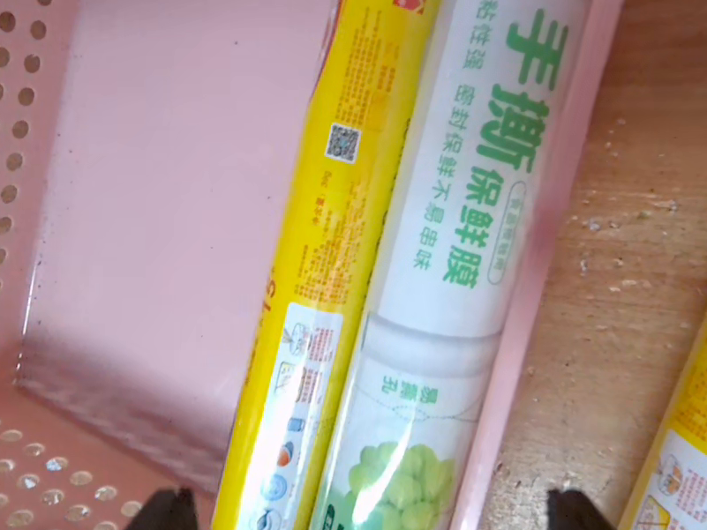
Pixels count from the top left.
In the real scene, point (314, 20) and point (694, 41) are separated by 14.5 cm, point to point.
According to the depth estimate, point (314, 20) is 24.1 cm from the camera.
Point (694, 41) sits 19.2 cm from the camera.
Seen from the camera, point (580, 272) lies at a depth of 21.7 cm.
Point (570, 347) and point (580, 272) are 2.6 cm apart.
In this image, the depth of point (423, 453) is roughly 19.6 cm.
